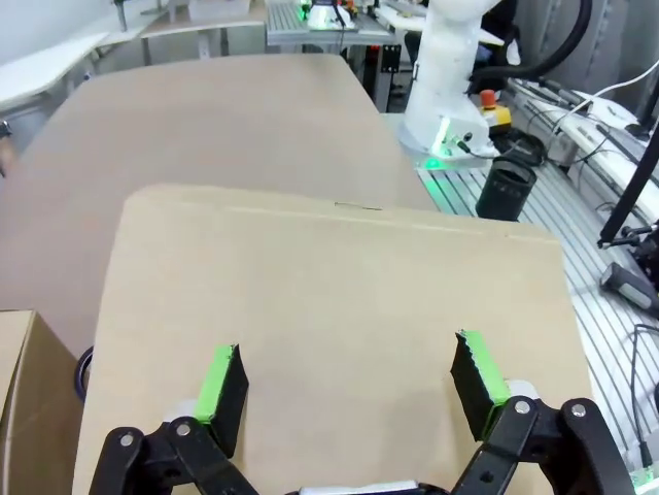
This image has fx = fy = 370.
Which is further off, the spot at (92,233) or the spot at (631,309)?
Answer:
spot at (631,309)
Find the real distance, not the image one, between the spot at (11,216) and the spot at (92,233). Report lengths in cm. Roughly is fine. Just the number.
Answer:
16
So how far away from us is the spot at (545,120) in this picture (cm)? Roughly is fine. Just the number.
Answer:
79
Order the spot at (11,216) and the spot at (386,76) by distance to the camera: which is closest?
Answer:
spot at (11,216)
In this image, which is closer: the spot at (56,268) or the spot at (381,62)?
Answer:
spot at (56,268)
